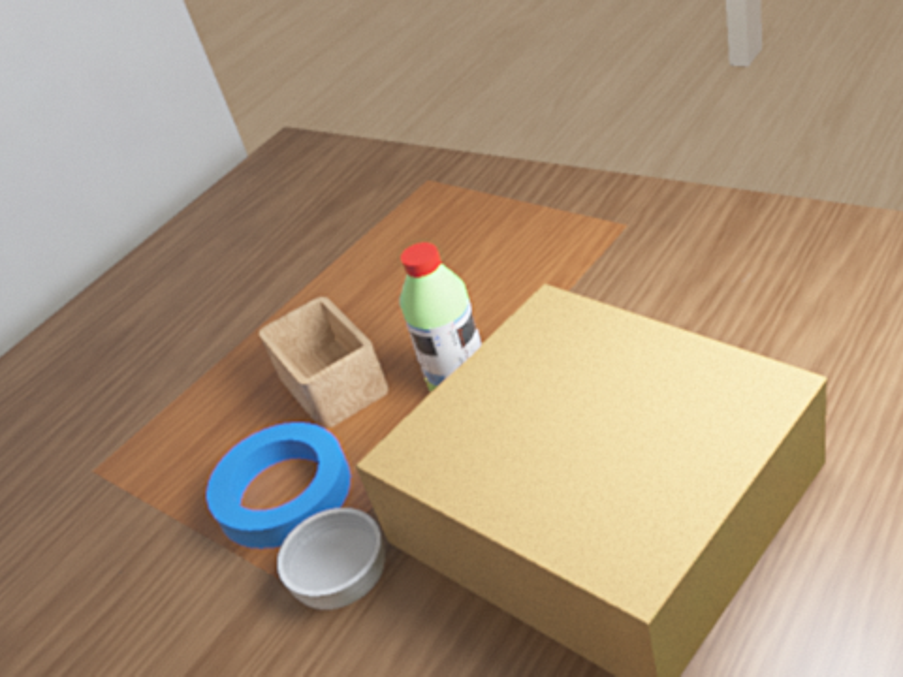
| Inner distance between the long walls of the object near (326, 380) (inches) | 2 |
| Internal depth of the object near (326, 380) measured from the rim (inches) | 2 |
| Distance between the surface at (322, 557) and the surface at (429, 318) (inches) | 8 |
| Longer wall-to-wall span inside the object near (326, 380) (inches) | 4 |
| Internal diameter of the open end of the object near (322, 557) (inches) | 3 |
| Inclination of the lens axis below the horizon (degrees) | 39 |
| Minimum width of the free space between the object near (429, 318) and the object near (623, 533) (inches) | 2 |
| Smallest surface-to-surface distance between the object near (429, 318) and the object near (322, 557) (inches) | 6 |
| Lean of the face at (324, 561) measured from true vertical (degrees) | 90 |
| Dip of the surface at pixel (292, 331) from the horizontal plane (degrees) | 90 |
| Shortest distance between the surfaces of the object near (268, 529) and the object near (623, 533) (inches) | 2 |
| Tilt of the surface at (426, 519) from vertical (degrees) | 0 |
